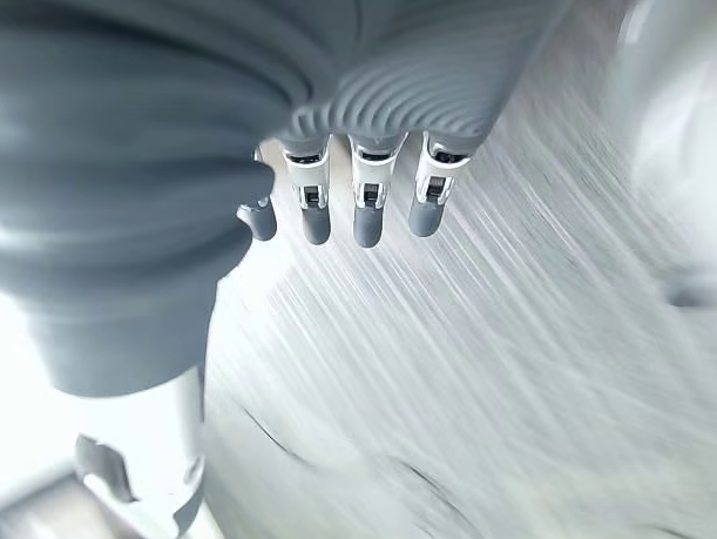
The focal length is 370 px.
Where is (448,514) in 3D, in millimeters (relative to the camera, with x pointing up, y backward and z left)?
(-626, -936, -230)

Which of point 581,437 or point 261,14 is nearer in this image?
point 261,14

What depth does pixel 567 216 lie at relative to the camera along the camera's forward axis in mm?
623

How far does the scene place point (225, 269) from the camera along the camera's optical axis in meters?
0.059

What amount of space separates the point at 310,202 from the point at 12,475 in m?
1.711

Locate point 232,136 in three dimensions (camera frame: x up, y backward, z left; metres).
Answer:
(0.018, -0.050, 0.017)

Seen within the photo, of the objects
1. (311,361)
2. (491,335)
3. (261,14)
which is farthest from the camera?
(311,361)

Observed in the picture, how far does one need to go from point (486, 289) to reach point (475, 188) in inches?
7.53

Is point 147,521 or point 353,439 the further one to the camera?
point 353,439

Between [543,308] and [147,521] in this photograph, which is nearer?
[147,521]

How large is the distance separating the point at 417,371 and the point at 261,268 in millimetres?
514

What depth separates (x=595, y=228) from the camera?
1.993 ft

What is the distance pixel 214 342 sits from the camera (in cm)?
128.0

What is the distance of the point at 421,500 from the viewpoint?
973 mm

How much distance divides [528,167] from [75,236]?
68.7 cm

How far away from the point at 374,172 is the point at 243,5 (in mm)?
93

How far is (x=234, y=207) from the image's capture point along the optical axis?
0.055 metres

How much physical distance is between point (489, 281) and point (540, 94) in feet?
1.033

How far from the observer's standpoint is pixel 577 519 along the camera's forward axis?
29.86 inches

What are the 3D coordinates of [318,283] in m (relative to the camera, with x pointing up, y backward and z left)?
(-0.038, -0.948, 0.102)

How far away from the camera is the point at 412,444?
0.934 meters

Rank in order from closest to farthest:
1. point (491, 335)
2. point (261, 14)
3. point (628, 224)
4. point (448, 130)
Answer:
point (261, 14), point (448, 130), point (628, 224), point (491, 335)

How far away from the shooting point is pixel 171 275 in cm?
4.9
